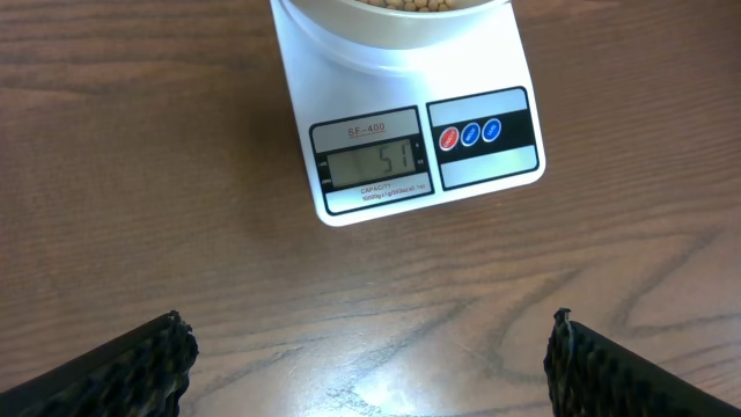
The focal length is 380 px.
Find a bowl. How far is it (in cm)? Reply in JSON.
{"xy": [376, 27], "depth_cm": 16.3}
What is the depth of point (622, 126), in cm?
26.9
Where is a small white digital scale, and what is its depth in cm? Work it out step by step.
Pixel: (420, 134)
Edge pixels: (296, 115), (525, 66)
Apparent size = √((525 - 296)² + (115 - 66)²) = 234 px
True size ≈ 14.8 cm
Depth = focal length · true size / apparent size = 380 · 14.8 / 234 = 24.0 cm
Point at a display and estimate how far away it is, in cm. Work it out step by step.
Pixel: (379, 161)
Edge pixels: (330, 171), (411, 155)
Apparent size = √((411 - 330)² + (171 - 155)²) = 83 px
True size ≈ 5.0 cm
Depth = focal length · true size / apparent size = 380 · 5.0 / 83 = 22.9 cm
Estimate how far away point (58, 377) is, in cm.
6.2
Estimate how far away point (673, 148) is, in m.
0.272
